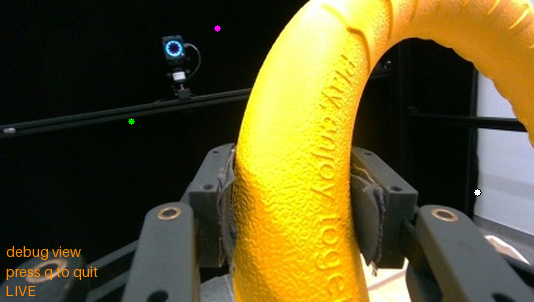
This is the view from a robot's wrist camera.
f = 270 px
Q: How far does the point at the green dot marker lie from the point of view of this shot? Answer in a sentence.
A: That's 99.9 centimeters.
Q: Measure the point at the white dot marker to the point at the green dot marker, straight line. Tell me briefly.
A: Straight line: 185.0 centimeters.
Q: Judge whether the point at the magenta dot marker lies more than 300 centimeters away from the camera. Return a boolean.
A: false
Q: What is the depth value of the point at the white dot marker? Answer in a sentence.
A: Its depth is about 157.7 centimeters.
